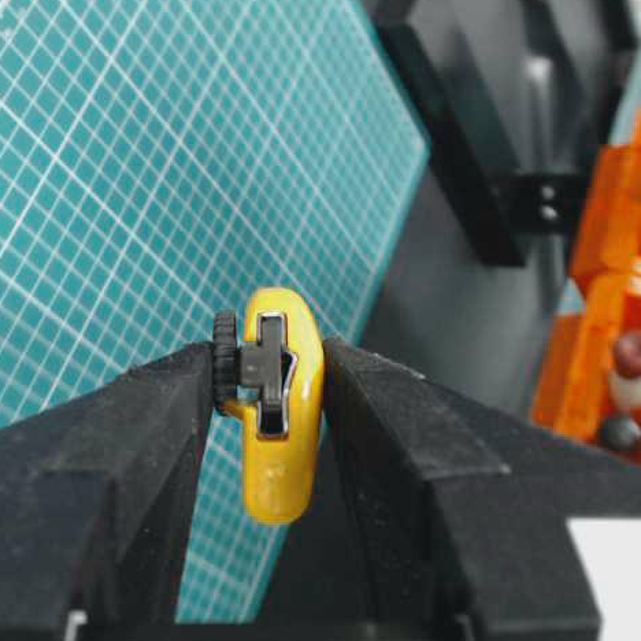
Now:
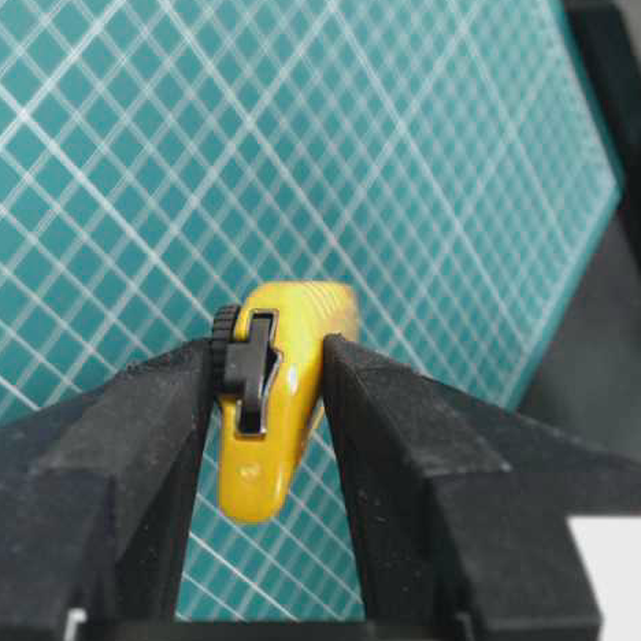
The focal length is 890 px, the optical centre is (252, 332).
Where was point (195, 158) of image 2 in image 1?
[149, 168]
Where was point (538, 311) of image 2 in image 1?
[378, 242]
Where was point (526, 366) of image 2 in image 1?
[373, 281]
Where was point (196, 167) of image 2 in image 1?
[150, 174]
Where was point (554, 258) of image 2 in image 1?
[385, 203]
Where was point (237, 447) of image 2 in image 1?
moved
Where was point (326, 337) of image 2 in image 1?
moved
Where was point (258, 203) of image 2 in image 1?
[189, 192]
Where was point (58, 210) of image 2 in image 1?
[76, 211]
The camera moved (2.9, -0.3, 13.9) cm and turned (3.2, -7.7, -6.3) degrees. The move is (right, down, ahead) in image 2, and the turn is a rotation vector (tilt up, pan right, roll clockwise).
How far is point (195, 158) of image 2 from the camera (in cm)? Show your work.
Same point in image 1: (149, 168)
Lens distortion: small
Corrected for the turn = (149, 168) rotated by (-3.2, 7.7, 6.3) degrees = (285, 216)
Disparity in x = 285 − 195 = 90 px
Pixels from centre = 285 − 252 = 33 px
Depth = (focal length × move right − pixels from centre × move ahead) / disparity = (890 × 2.9 − 33 × 13.9) / 90 = (2581 − 458.7) / 90 = 2122.3 / 90 = 23.6 cm
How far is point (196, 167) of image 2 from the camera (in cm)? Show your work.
Same point in image 1: (150, 174)
Lens distortion: small
Corrected for the turn = (150, 174) rotated by (-3.2, 7.7, 6.3) degrees = (285, 222)
Disparity in x = 285 − 196 = 89 px
Pixels from centre = 285 − 252 = 33 px
Depth = (focal length × move right − pixels from centre × move ahead) / disparity = (890 × 2.9 − 33 × 13.9) / 89 = (2581 − 458.7) / 89 = 2122.3 / 89 = 23.8 cm
